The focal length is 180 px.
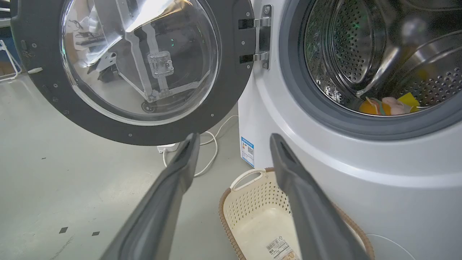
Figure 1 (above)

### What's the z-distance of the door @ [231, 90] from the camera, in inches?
Approximately 17.5 in.

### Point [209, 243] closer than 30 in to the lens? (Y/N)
Y.

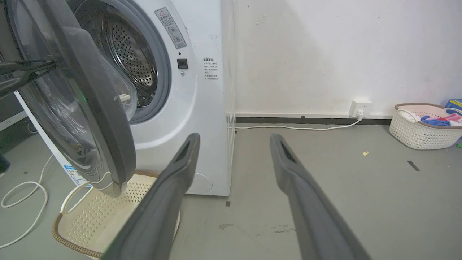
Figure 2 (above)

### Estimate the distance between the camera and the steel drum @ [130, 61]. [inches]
Approximately 30.1 in.

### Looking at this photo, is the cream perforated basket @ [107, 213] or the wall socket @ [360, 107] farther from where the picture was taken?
The wall socket.

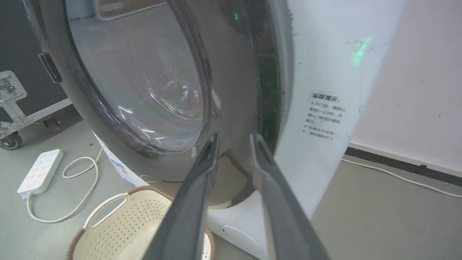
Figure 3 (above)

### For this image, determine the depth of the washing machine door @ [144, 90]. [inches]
Approximately 12.7 in.

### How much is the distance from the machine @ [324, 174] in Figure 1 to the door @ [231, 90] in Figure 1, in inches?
Approximately 11.8 in.

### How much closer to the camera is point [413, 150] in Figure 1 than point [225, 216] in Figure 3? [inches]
4.7 in.

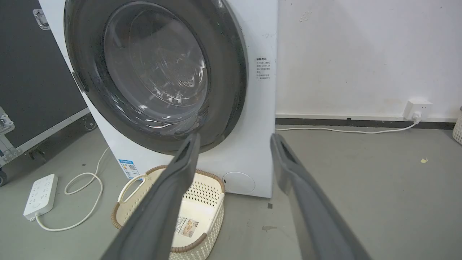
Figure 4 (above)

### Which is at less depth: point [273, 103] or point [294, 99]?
Point [273, 103].

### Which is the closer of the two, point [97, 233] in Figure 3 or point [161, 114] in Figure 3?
Point [161, 114] in Figure 3.

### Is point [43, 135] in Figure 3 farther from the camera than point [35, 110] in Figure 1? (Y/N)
N.

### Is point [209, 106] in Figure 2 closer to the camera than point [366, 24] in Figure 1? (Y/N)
Y.

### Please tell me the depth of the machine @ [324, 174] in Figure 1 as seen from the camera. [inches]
Approximately 16.2 in.

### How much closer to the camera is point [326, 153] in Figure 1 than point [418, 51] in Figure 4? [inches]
12.5 in.

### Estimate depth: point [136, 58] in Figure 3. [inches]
Approximately 11.3 in.

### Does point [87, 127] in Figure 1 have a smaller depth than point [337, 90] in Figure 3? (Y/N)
N.

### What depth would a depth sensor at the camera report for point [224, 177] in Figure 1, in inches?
Approximately 27.0 in.

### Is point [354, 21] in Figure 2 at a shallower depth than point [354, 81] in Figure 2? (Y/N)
Y.

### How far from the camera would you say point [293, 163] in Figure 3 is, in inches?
Approximately 8.4 in.

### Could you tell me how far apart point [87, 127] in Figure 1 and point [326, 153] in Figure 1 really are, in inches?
Approximately 21.6 in.

